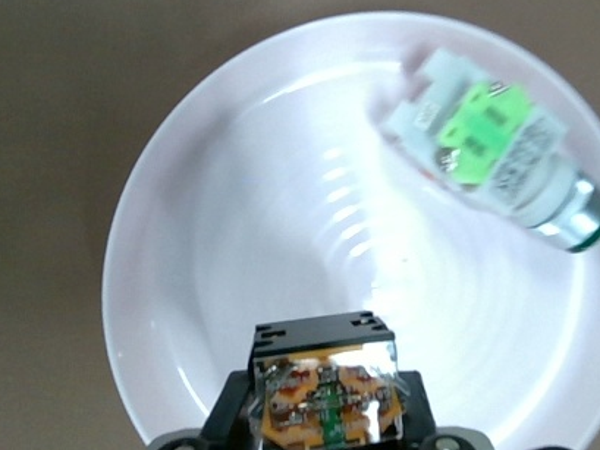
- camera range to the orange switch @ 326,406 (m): 0.126
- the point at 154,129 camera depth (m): 0.191
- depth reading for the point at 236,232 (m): 0.194
